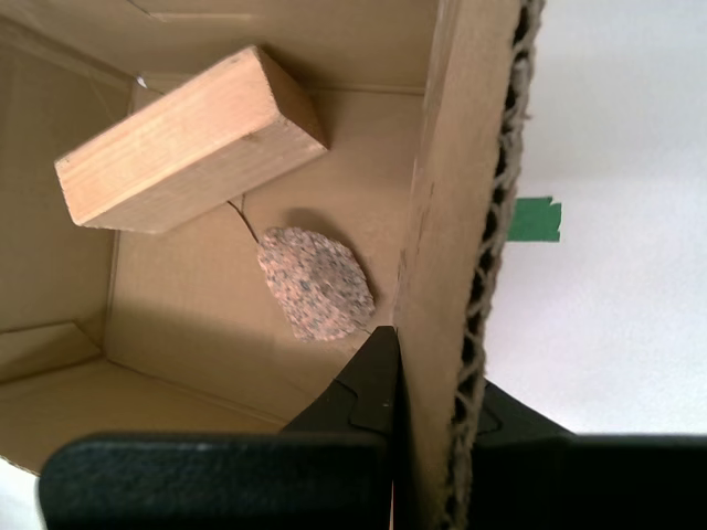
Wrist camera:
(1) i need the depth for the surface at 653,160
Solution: about 222 mm
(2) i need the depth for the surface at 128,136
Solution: about 238 mm
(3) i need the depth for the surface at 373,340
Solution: about 95 mm
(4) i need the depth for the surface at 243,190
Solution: about 293 mm
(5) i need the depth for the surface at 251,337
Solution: about 308 mm
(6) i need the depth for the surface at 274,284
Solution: about 267 mm
